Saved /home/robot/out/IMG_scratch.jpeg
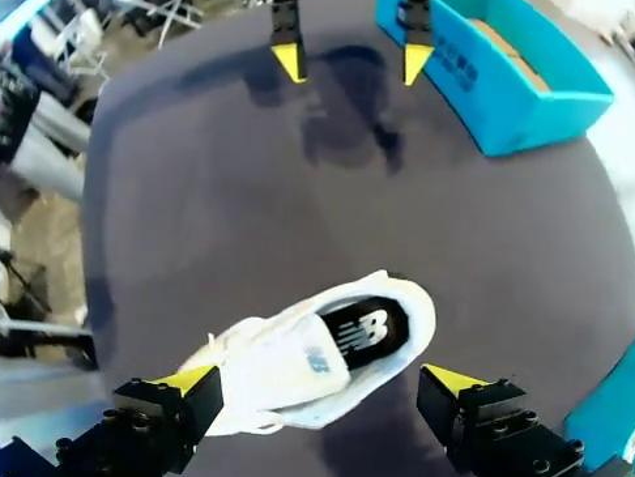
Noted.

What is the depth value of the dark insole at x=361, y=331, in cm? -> 24.0 centimeters.
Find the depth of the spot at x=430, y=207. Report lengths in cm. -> 31.2 centimeters.
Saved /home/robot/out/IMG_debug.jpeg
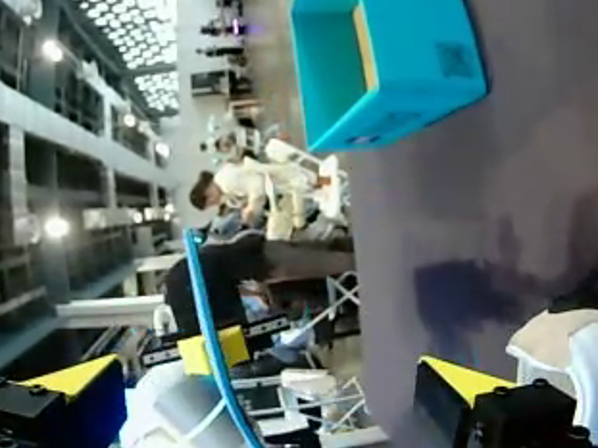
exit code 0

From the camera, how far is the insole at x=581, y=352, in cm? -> 21.8 centimeters.
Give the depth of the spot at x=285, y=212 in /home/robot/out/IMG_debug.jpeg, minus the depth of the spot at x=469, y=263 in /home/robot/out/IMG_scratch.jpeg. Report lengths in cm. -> 254.6 centimeters.
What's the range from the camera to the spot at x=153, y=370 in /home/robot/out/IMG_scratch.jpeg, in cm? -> 28.3 centimeters.
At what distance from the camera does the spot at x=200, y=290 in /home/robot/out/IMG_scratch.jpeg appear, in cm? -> 30.8 centimeters.
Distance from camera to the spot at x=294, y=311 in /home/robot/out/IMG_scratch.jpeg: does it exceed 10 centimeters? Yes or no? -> Yes.
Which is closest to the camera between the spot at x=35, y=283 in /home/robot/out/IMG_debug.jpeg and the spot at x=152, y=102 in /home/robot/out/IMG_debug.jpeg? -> The spot at x=35, y=283 in /home/robot/out/IMG_debug.jpeg.
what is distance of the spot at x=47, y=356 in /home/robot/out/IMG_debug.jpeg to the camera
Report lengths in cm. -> 542.0 centimeters.
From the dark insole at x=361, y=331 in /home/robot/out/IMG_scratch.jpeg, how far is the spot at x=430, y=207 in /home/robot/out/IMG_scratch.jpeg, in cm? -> 17.2 centimeters.
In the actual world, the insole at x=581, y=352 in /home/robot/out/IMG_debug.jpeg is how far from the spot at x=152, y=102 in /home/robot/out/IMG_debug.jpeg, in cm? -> 789.7 centimeters.
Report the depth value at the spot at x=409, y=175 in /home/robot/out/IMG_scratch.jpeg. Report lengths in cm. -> 32.4 centimeters.
